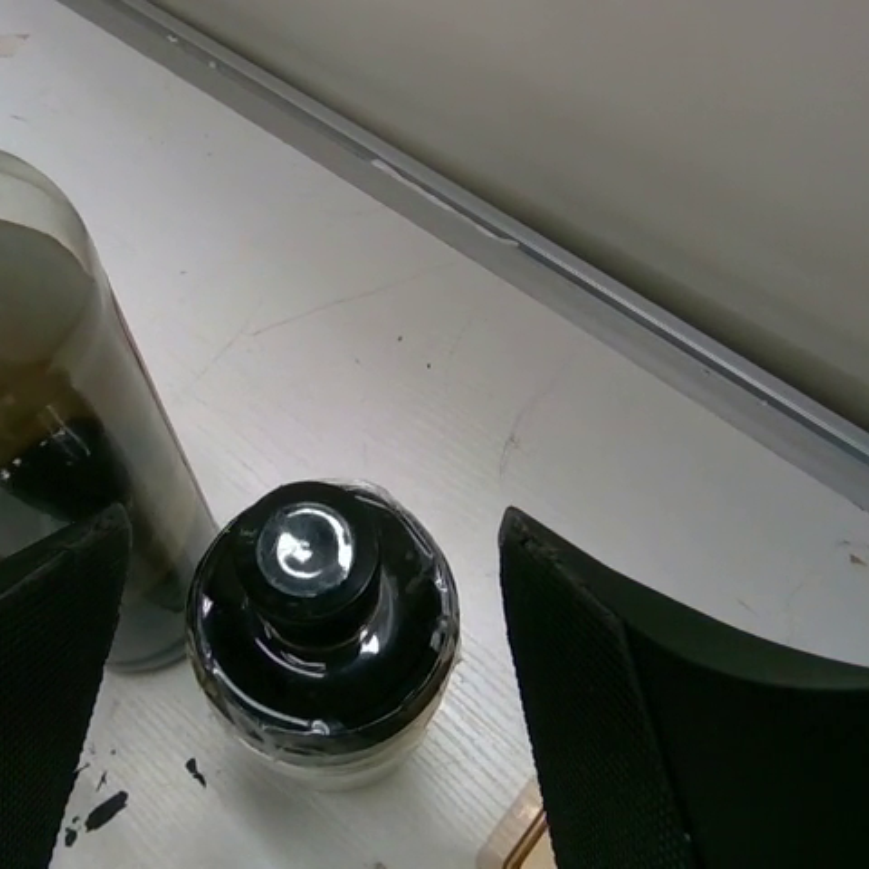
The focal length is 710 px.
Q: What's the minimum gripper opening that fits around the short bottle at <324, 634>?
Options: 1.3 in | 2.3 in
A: 2.3 in
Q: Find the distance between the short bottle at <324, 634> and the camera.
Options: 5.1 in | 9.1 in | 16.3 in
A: 5.1 in
